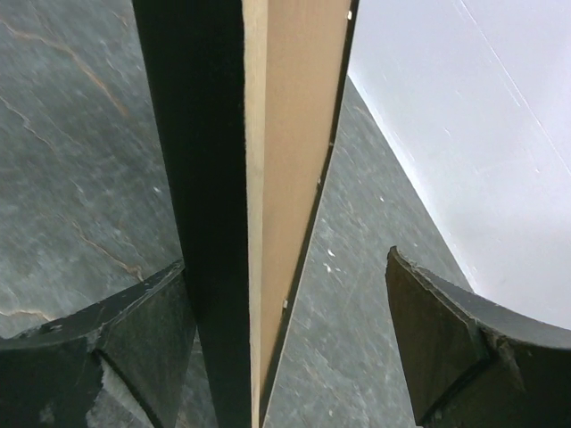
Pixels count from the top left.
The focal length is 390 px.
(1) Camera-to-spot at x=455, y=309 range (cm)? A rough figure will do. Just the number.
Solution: 9
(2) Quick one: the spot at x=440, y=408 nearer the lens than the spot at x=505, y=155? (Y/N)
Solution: Y
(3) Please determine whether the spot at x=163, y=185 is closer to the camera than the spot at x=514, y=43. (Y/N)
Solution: Y
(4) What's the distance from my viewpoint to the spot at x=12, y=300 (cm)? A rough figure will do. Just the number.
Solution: 25
